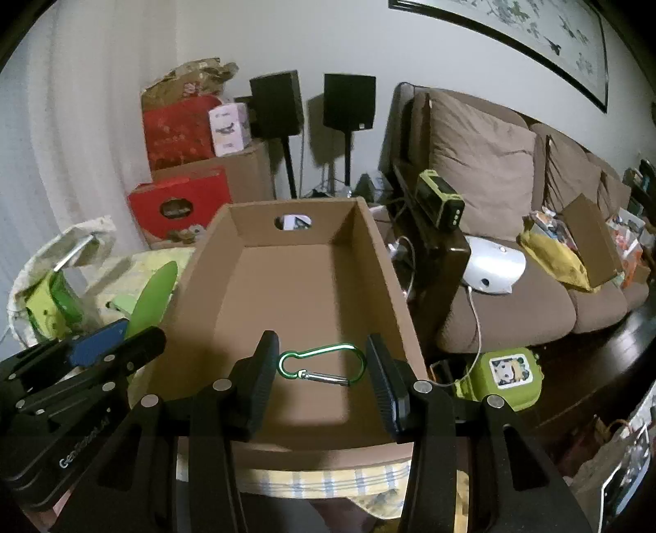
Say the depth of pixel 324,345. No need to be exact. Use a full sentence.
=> Measured from the camera, pixel 324,345 is 0.30 m away.
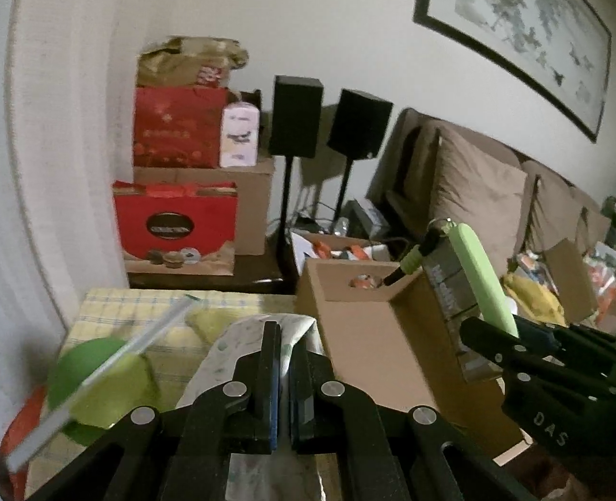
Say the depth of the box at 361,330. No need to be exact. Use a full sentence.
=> Measured from the camera, the box at 361,330 is 0.48 m away.
